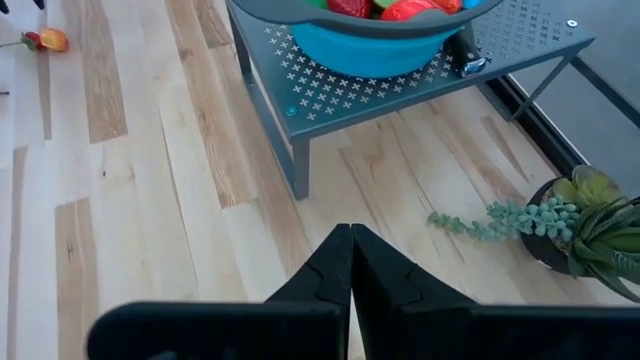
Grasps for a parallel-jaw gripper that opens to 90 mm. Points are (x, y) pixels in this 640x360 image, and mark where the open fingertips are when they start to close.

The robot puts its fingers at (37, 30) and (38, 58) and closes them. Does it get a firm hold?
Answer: Yes

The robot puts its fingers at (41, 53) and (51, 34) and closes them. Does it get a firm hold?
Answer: Yes

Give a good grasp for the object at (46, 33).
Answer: [[15, 41], [76, 46]]

